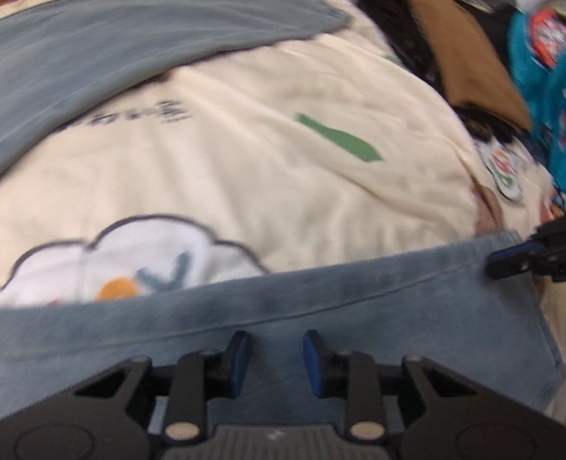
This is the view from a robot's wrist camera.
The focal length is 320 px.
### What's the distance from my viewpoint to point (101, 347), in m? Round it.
Point (101, 347) sits about 0.11 m away.

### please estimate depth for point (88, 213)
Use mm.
The depth is 125 mm.

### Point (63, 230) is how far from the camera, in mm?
That's 117 mm.

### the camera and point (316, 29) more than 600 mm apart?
no

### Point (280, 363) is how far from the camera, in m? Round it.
Point (280, 363) sits about 0.13 m away.

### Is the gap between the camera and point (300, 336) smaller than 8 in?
yes

